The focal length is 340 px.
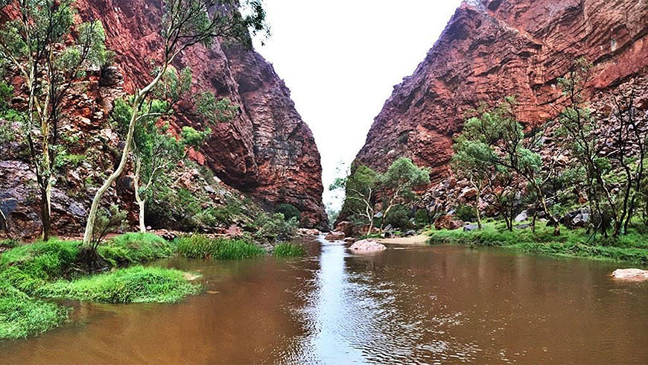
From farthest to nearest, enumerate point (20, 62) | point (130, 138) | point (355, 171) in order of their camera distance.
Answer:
point (355, 171)
point (20, 62)
point (130, 138)

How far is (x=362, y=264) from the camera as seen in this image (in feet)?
54.3

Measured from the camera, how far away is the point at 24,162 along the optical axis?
1616 centimetres

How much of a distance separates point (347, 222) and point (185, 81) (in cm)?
5098

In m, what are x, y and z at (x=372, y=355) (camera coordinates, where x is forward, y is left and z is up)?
(4.88, -0.70, -2.47)

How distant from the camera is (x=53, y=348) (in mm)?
4863

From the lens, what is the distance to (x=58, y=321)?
601 cm

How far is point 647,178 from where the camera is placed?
18.2 m

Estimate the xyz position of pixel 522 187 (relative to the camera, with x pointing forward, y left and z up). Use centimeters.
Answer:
(3719, -2162, -53)

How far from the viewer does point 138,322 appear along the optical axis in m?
6.15

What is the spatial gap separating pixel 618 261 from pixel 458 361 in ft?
50.6

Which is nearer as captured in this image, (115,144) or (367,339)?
(367,339)

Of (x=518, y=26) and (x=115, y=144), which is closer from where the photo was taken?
(x=115, y=144)

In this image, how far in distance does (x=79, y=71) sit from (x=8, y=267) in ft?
27.0

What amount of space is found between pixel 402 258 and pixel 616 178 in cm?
1910

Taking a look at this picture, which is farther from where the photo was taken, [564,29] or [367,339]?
[564,29]

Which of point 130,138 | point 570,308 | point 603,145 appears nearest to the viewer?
point 570,308

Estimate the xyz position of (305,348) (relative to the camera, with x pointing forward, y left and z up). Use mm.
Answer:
(5164, 276, -2518)

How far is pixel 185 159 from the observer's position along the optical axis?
116ft

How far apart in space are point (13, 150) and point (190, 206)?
13.6m

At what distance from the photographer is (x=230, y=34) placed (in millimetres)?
13039

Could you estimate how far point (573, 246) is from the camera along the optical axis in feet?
60.3

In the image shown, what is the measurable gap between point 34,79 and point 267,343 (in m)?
12.4
